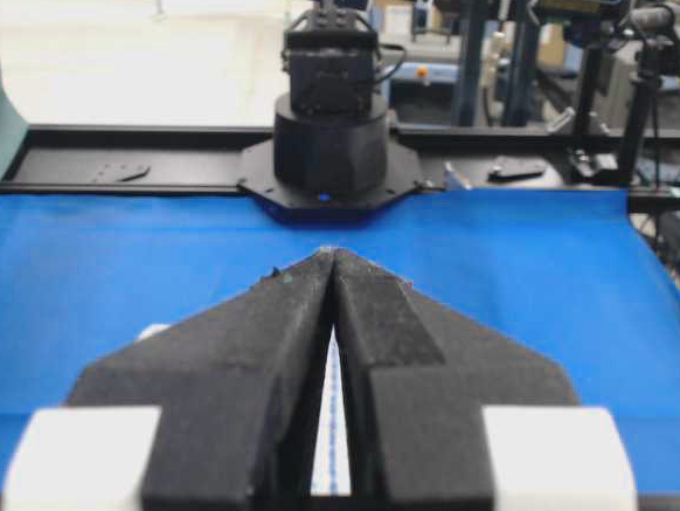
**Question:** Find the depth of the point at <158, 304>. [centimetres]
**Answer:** About 14.1 cm

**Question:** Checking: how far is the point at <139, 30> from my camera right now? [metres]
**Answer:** About 4.115 m

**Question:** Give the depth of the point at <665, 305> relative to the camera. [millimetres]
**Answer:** About 665 mm

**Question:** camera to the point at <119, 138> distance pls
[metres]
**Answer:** About 0.935 m

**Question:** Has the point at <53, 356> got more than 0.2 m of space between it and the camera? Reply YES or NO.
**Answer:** NO

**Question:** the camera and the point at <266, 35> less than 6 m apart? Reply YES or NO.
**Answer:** YES

